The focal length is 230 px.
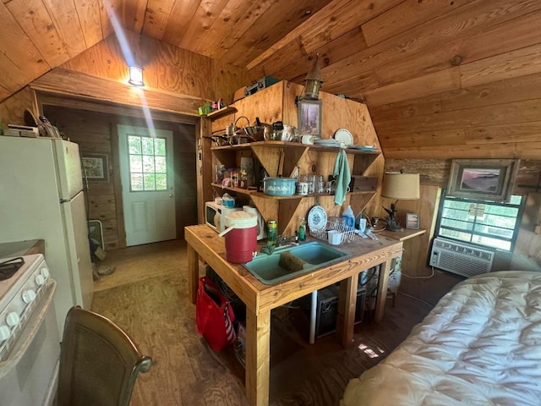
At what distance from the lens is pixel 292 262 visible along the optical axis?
5.27 feet

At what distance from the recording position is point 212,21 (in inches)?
74.4

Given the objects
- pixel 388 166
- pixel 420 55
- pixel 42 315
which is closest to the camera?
pixel 42 315

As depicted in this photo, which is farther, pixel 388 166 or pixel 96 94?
pixel 388 166

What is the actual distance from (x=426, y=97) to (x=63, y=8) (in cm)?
257

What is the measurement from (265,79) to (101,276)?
3.01m

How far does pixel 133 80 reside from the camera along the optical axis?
206 centimetres

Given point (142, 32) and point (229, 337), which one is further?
point (142, 32)

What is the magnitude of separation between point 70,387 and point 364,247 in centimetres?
184

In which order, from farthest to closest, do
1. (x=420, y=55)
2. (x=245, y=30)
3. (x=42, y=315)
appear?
(x=245, y=30), (x=420, y=55), (x=42, y=315)

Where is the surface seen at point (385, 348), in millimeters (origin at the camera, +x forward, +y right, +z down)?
(1799, 911, 1160)

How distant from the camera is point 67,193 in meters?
1.53

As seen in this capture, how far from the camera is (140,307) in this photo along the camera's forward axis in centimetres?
225

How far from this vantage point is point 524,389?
92cm

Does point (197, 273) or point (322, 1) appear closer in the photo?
point (322, 1)

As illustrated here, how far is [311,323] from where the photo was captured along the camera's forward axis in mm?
1823

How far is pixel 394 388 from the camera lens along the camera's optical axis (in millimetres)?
894

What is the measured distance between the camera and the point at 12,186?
1.36 metres

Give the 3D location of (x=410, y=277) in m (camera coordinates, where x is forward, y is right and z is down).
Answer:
(2.62, 1.62, 0.87)

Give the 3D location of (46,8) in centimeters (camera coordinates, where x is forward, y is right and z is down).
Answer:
(122, -121, -105)

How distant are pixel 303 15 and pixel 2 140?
2.16 metres

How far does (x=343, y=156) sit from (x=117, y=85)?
219 centimetres

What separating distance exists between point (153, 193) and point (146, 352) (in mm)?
2758
